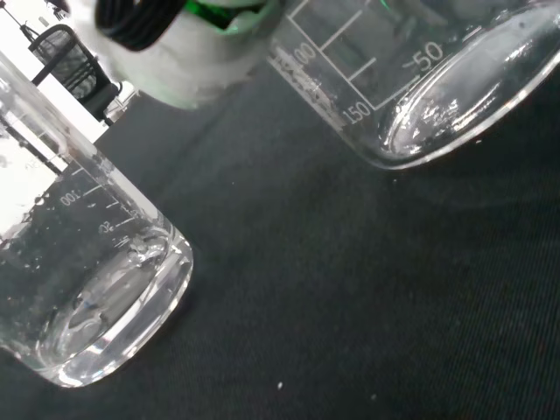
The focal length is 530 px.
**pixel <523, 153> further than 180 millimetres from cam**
No

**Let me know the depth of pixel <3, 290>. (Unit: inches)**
6.0 inches or so.

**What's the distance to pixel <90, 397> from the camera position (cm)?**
Depth: 16.0 centimetres.

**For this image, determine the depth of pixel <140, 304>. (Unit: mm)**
Depth: 164 millimetres.

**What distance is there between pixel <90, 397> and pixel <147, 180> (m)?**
Close to 0.165 metres.

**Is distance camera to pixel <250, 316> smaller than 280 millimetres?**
Yes

